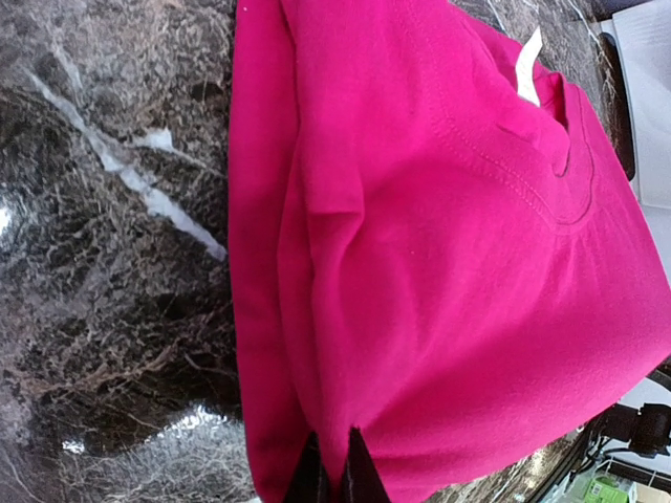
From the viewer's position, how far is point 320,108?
108 millimetres

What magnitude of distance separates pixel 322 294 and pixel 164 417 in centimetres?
6.7

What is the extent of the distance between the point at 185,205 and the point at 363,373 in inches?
2.80

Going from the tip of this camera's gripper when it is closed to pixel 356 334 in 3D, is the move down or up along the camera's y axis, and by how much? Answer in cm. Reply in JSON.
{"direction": "up", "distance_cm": 3.1}

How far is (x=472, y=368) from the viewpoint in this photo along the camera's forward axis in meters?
0.125

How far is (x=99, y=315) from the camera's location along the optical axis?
0.089 m

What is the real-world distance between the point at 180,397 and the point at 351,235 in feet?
0.250

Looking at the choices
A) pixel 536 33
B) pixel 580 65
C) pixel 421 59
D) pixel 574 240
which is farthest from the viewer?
pixel 580 65

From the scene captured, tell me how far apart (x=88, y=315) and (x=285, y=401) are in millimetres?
64

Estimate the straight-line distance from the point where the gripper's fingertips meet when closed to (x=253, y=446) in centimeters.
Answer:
2.7

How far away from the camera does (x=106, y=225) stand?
0.089 m

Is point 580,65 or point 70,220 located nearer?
point 70,220

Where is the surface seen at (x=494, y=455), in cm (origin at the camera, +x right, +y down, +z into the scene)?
(6.8, 8.1, 11.8)

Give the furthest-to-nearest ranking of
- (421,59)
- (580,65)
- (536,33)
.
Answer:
1. (580,65)
2. (536,33)
3. (421,59)

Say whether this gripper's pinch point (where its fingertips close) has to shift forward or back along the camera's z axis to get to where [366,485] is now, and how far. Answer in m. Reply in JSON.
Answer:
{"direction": "back", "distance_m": 0.029}

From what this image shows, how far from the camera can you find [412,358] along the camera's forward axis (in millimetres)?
108

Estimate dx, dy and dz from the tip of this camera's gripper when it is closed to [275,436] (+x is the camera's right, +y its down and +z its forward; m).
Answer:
(-0.018, 0.001, 0.006)

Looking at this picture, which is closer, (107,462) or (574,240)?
(107,462)

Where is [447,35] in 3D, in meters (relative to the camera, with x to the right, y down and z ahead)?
(0.055, -0.100, 0.138)

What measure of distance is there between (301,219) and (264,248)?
1.4 cm

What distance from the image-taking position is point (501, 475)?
0.240 meters

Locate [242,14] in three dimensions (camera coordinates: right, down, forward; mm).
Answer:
(-29, -82, 103)

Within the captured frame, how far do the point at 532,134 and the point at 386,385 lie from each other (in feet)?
0.507

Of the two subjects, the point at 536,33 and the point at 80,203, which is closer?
the point at 80,203

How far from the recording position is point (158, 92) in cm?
9.3

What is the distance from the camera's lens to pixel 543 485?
0.325 m

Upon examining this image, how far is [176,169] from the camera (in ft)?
0.324
